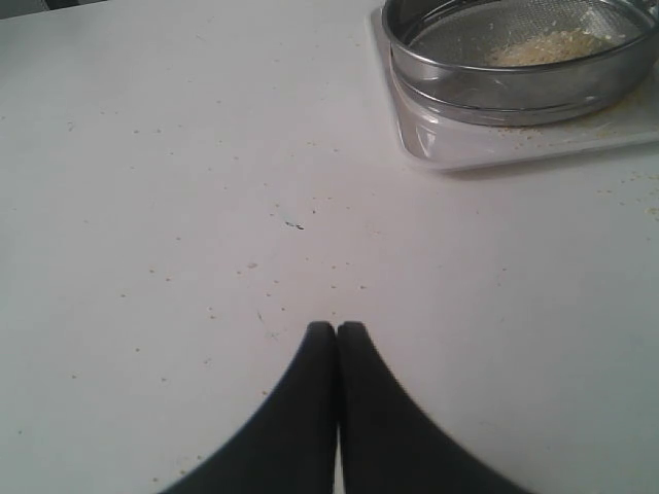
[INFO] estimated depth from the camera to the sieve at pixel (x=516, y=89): 12.8 in
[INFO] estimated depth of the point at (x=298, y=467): 2.5 in
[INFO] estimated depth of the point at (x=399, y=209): 12.6 in
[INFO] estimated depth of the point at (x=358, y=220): 12.6 in
